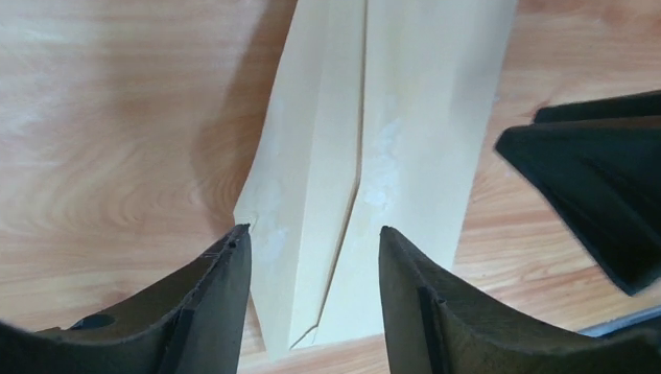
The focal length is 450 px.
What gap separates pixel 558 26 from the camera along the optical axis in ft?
0.87

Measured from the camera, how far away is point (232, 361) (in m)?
0.12

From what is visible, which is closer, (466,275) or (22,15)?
(22,15)

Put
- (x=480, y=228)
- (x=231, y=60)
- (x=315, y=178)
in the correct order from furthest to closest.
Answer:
1. (x=480, y=228)
2. (x=315, y=178)
3. (x=231, y=60)

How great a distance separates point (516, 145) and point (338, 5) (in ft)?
0.33

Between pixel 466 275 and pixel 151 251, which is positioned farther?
pixel 466 275

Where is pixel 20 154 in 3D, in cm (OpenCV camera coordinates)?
(-12.4, -1.3, 17.5)

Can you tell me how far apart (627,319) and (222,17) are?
459 millimetres

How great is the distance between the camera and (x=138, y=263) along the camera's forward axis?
21.3 cm

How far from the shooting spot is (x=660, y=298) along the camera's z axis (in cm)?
45.3

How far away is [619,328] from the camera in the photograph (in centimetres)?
44.0

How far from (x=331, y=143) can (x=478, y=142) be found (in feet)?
0.32

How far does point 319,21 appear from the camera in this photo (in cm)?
20.6

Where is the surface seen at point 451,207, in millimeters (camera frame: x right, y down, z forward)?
(75, 13, 285)

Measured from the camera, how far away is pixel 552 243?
1.127 feet

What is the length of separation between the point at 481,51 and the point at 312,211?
12.8cm

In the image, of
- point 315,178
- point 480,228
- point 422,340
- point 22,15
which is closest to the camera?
point 422,340

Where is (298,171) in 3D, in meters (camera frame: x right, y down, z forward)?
(-0.017, -0.008, 0.230)

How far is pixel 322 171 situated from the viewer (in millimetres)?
236

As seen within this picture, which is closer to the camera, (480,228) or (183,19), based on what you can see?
(183,19)

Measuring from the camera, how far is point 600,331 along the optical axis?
0.43 m

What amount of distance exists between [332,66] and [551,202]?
114 mm

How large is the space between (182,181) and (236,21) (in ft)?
0.25
